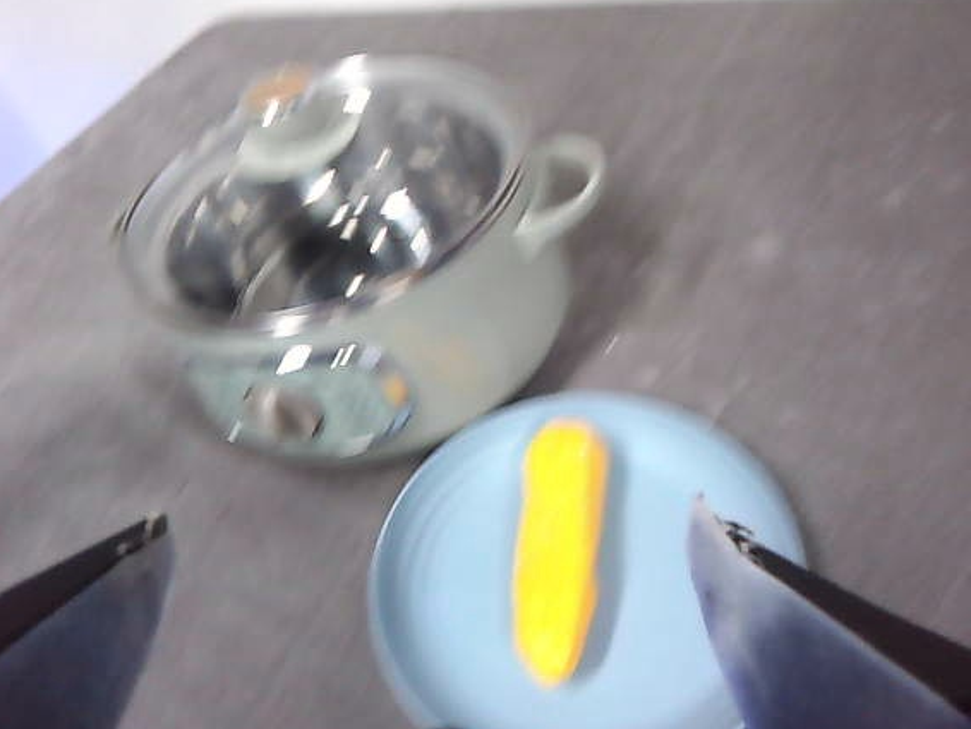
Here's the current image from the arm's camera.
If the corn were nudged slightly to the right from the camera's view, would the corn and the steamer end up further apart or closer together? Answer: further apart
Someone behind the camera has a finger on the corn. Should I tell them to slide it right or left to reach the steamer? Answer: left
